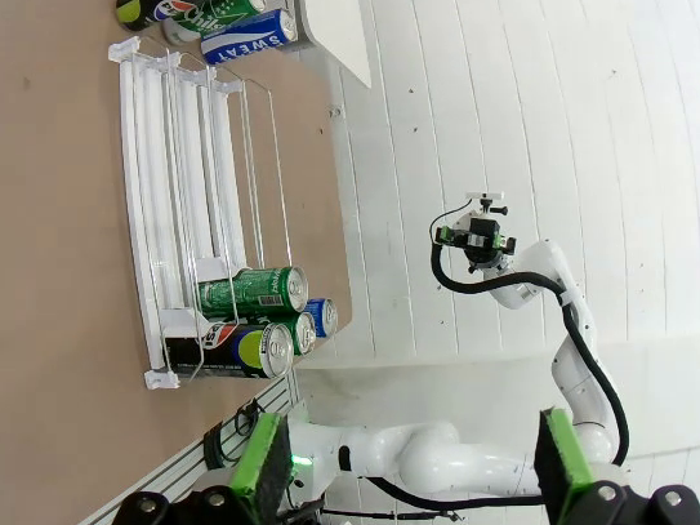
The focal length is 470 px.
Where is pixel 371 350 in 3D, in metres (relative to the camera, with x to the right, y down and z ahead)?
(0.099, 0.392, 2.068)

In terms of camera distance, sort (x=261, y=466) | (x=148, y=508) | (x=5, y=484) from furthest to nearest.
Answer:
1. (x=5, y=484)
2. (x=261, y=466)
3. (x=148, y=508)

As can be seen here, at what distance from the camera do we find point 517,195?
70.14 inches

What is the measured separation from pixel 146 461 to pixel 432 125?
1.711 m

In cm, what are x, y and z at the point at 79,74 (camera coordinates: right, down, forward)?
(-27.0, -19.0, 38.7)

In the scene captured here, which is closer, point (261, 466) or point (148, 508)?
point (148, 508)

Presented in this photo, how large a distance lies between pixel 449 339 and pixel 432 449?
114.1cm

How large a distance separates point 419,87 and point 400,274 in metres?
0.799

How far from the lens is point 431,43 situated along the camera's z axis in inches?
71.09

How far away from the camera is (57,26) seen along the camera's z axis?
0.353 meters

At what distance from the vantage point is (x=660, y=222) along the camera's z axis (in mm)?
1588

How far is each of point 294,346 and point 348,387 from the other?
1698mm

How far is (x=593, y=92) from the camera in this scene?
1612 millimetres

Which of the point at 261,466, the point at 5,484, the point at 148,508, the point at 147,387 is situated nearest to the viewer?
the point at 148,508

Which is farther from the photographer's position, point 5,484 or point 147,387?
point 147,387

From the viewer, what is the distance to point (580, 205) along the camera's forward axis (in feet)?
5.572

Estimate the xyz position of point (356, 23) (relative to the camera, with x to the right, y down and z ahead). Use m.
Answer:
(0.024, -0.820, 1.467)

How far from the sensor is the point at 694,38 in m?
1.403

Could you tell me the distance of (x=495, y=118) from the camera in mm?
1769

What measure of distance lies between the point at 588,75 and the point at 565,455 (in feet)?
6.310

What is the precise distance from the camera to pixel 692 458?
1.584 metres

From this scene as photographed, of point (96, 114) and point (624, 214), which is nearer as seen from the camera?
point (96, 114)

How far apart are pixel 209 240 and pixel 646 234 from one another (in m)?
1.718
